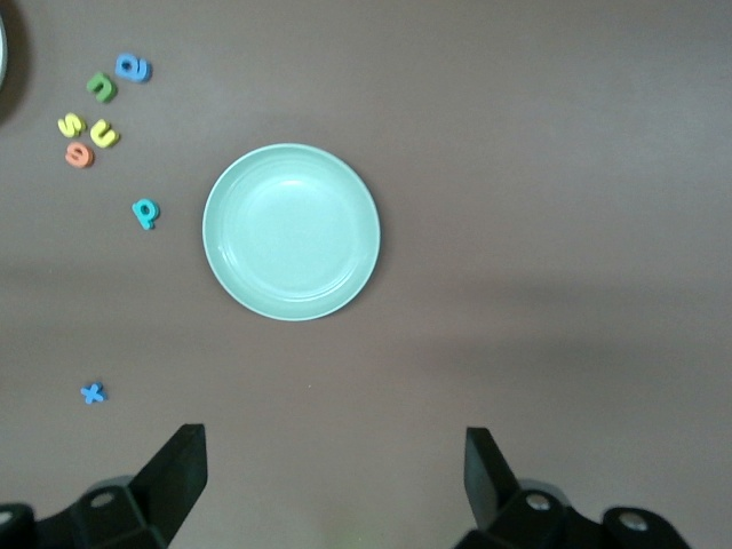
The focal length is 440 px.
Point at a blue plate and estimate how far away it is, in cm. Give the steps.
Position in the image: (291, 217)
Endpoints: (203, 232), (379, 232)
Span in pixels = 379 − 203 = 176 px
Physical span ≈ 19.8 cm
Depth = focal length × physical span / span in pixels = 440 × 19.8 / 176 = 49.5 cm
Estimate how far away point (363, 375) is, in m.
0.553
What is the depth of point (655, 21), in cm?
46.3
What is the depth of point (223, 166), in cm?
50.3
